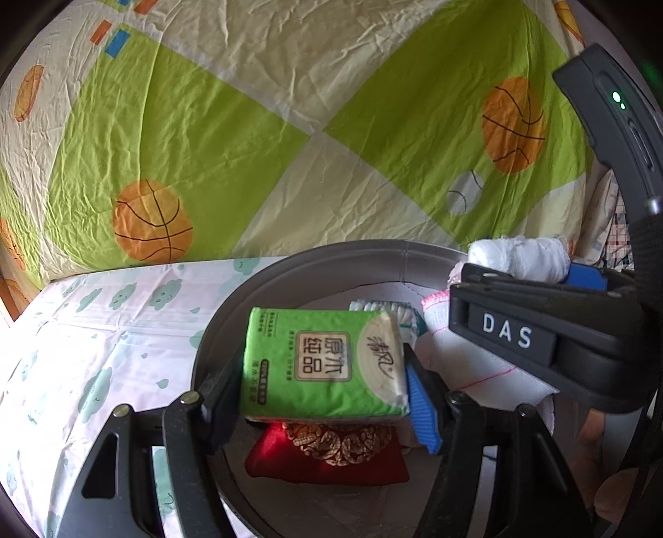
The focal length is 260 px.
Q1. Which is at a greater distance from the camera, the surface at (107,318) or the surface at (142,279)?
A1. The surface at (142,279).

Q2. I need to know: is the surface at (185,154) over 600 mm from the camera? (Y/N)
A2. N.

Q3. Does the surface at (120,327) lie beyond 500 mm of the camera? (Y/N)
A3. N.

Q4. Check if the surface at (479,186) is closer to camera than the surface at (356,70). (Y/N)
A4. N.

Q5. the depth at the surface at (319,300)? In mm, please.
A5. 264 mm.

